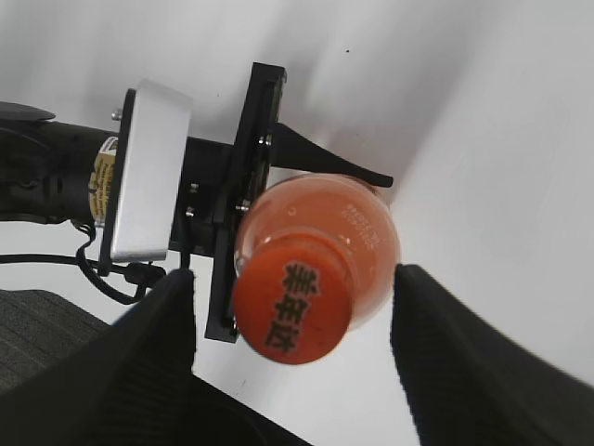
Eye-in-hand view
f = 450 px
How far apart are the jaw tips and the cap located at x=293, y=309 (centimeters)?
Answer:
1.3 centimeters
